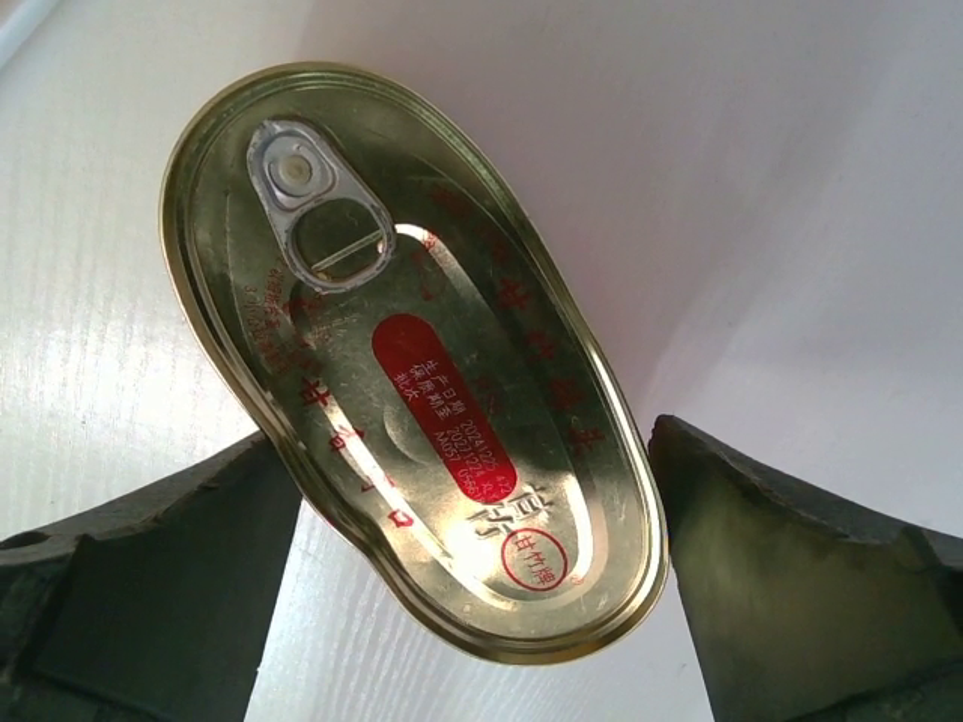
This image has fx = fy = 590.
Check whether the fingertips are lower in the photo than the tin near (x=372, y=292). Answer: yes
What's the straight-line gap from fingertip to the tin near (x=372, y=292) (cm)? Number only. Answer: 4.9
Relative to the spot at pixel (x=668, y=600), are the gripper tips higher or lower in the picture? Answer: higher
